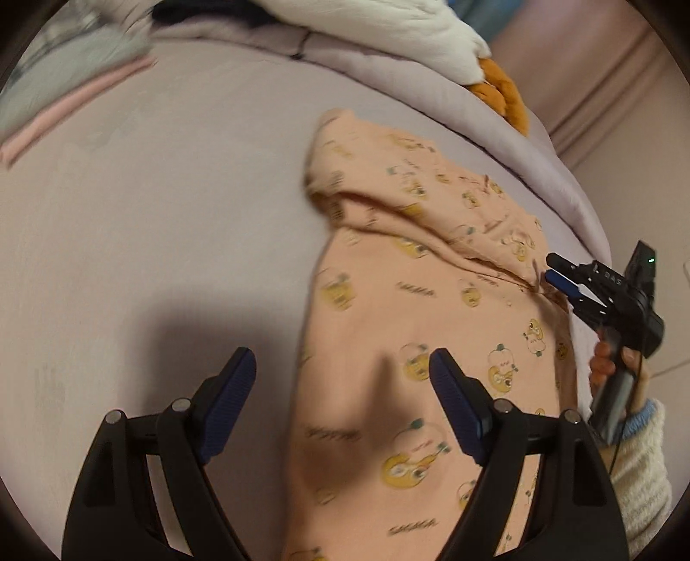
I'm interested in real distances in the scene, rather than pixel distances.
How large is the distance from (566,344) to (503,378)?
17.0 cm

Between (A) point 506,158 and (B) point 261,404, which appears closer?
(B) point 261,404

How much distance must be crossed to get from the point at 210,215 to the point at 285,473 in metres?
0.148

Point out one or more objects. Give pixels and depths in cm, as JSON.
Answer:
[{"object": "lilac bed sheet", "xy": [151, 225], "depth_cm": 12.5}, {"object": "small peach garment", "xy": [414, 311], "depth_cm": 16.7}]

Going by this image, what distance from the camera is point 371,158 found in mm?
198

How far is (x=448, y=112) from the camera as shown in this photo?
342 millimetres

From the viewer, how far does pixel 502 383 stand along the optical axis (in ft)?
0.565

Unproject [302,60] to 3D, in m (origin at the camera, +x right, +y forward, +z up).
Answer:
(-0.066, 0.306, 0.358)

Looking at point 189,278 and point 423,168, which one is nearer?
point 189,278

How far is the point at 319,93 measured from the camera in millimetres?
262

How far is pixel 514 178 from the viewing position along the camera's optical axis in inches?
15.90

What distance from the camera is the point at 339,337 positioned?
0.452ft

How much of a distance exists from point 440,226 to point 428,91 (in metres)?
0.302

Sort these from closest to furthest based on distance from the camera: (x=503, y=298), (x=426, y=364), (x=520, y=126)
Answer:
(x=426, y=364) < (x=503, y=298) < (x=520, y=126)

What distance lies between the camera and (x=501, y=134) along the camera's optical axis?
0.352m

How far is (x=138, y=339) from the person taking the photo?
0.099m

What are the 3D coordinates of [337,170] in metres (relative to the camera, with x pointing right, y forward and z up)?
(-0.004, 0.171, 0.078)

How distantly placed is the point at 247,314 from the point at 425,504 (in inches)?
5.93
